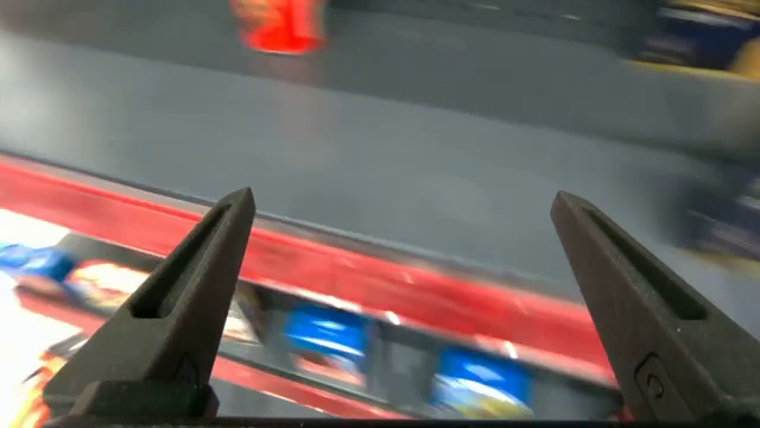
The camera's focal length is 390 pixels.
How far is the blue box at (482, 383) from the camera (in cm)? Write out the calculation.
True size ~ 10.9 cm
Endpoints: (435, 383), (530, 383)
Size in the image = 530 - 435 = 95 px
Distance from the camera = focal length * true size / size in the image = 390 * 10.9 / 95 = 44.7 cm
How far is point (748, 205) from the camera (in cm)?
19.2
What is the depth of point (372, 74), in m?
0.34
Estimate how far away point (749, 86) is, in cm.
32.7
